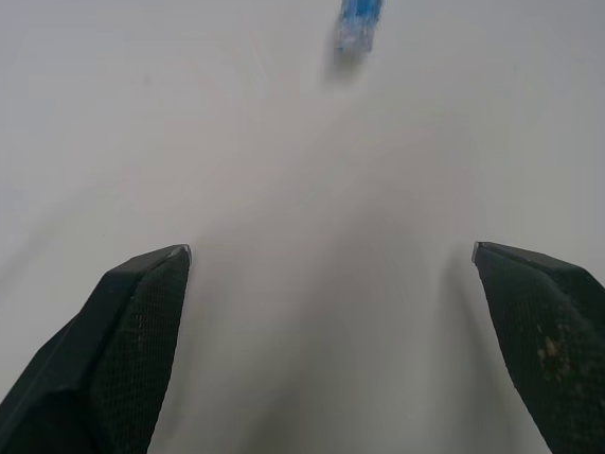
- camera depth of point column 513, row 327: 0.083 m
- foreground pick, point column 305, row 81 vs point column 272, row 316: point column 272, row 316
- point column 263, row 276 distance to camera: 0.109 m
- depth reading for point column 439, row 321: 0.106 m
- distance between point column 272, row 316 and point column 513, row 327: 0.054 m
